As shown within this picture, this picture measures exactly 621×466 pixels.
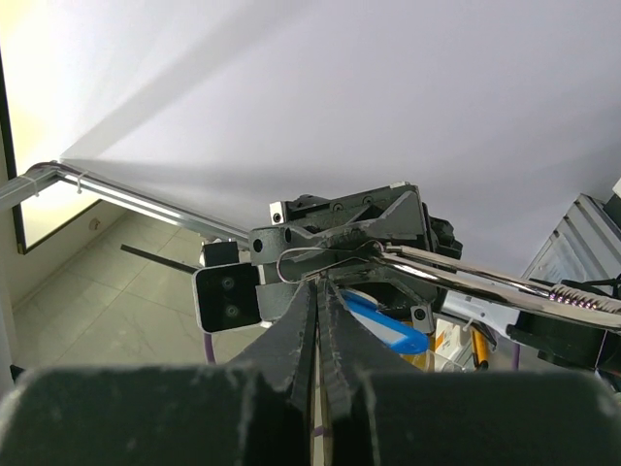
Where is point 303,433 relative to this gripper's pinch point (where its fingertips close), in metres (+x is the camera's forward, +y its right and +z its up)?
(-0.096, -0.004, -0.006)

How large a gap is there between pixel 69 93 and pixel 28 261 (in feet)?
8.210

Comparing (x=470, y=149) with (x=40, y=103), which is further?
(x=40, y=103)

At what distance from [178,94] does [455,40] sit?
45.1cm

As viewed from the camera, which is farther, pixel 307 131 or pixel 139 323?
pixel 139 323

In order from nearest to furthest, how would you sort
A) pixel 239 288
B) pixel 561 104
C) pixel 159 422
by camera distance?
pixel 159 422, pixel 239 288, pixel 561 104

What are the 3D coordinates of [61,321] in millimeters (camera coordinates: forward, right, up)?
(2883, -1700, -607)

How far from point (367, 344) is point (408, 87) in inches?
23.98

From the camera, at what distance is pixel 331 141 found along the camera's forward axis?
0.702 meters

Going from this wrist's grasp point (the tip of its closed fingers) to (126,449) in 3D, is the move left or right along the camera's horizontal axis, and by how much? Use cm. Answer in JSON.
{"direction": "left", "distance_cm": 1.6}

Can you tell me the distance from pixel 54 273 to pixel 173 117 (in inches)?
115.13

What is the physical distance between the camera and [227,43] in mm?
655

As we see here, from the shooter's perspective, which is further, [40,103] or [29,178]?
[40,103]

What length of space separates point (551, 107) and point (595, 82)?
0.196ft

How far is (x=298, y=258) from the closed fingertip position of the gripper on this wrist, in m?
0.076

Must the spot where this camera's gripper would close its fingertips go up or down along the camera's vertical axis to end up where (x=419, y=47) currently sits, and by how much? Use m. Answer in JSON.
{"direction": "up", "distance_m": 0.285}

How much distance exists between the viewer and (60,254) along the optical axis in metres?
3.086

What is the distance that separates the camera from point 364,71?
0.631m

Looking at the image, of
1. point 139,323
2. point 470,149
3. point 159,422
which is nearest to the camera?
point 159,422

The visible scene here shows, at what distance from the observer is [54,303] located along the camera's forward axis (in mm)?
2975

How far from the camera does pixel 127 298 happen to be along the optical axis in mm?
3140

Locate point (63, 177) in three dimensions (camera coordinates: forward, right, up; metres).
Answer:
(0.822, -0.479, 0.108)

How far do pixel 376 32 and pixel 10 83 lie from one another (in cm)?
220.9

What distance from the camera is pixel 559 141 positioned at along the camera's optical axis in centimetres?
62.2

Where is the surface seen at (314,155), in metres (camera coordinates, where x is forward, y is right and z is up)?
(0.722, 0.008, 0.133)

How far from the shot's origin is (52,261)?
3014 millimetres

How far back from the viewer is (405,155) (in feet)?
2.256
